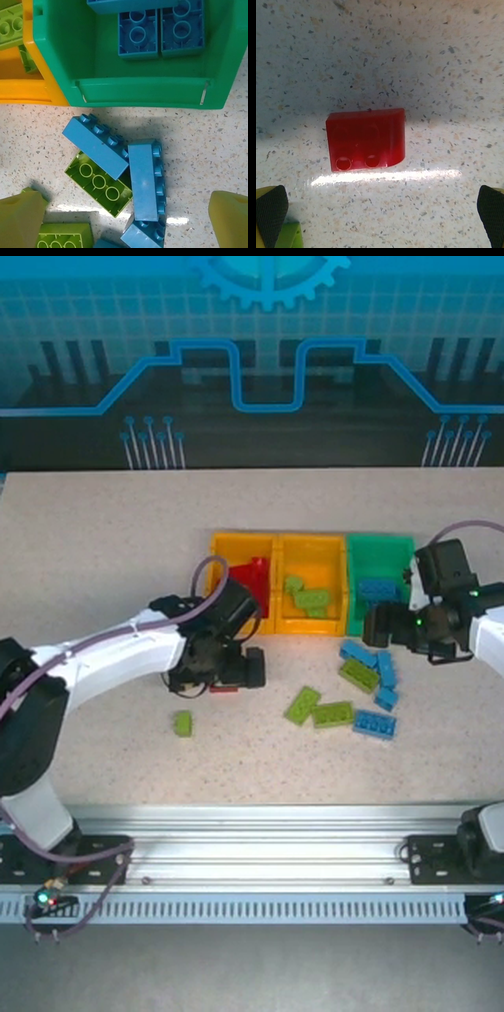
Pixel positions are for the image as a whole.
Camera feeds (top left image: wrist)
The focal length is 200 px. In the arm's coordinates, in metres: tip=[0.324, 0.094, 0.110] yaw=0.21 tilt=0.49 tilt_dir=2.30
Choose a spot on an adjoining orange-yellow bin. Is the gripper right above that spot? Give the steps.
Adjoining orange-yellow bin: at (3, 90)
Going straight down, the gripper lands at: (147, 166)
Gap right in the picture ≈ -0.129 m
Gap up in the picture ≈ 0.064 m
Picture right, in the arm's axes = (cos(yaw), sin(yaw)) = (cos(0.21), sin(0.21)) = (0.978, 0.208)
Picture up, in the arm's axes = (-sin(yaw), cos(yaw)) = (-0.208, 0.978)
Move = gap right × picture right + gap up × picture up = -0.129 × (0.978, 0.208) + 0.064 × (-0.208, 0.978) = (-0.139, 0.036) m
Target = tip + move = (0.324, 0.094) + (-0.139, 0.036) = (0.185, 0.130) m
Length of the move = √((-0.139)² + 0.036²) = 0.144 m
Lined up (within 0.02 m)? 0.144 ≥ 0.02, so no
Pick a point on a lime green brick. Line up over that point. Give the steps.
Lime green brick: at (99, 183)
Going straight down, the gripper lands at: (147, 166)
Gap right in the picture ≈ -0.048 m
Gap up in the picture ≈ -0.022 m
Picture right, in the arm's axes = (cos(yaw), sin(yaw)) = (cos(0.21), sin(0.21)) = (0.978, 0.208)
Picture up, in the arm's axes = (-sin(yaw), cos(yaw)) = (-0.208, 0.978)
Move = gap right × picture right + gap up × picture up = -0.048 × (0.978, 0.208) + (-0.022) × (-0.208, 0.978) = (-0.042, -0.032) m
Target = tip + move = (0.324, 0.094) + (-0.042, -0.032) = (0.282, 0.062) m
Length of the move = √((-0.042)² + (-0.032)²) = 0.053 m
Lined up before the move (within 0.02 m)? 0.053 ≥ 0.02, so no
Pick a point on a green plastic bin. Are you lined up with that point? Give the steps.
Green plastic bin: at (142, 93)
Going straight down, the gripper lands at: (147, 166)
Gap right in the picture ≈ -0.001 m
Gap up in the picture ≈ 0.056 m
Picture right, in the arm's axes = (cos(yaw), sin(yaw)) = (cos(0.21), sin(0.21)) = (0.978, 0.208)
Picture up, in the arm's axes = (-sin(yaw), cos(yaw)) = (-0.208, 0.978)
Move = gap right × picture right + gap up × picture up = -0.001 × (0.978, 0.208) + 0.056 × (-0.208, 0.978) = (-0.013, 0.055) m
Target = tip + move = (0.324, 0.094) + (-0.013, 0.055) = (0.311, 0.149) m
Length of the move = √((-0.013)² + 0.055²) = 0.057 m
Lined up (within 0.02 m)? 0.057 ≥ 0.02, so no
